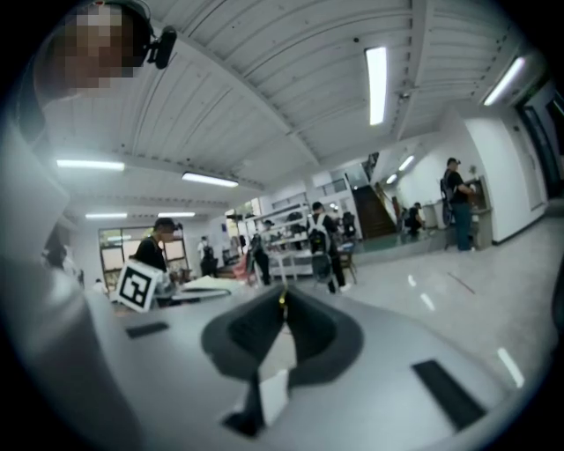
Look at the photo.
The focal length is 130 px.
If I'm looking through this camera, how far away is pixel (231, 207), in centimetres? approx. 488.1 cm
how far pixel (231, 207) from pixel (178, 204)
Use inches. approx. 74.9 in
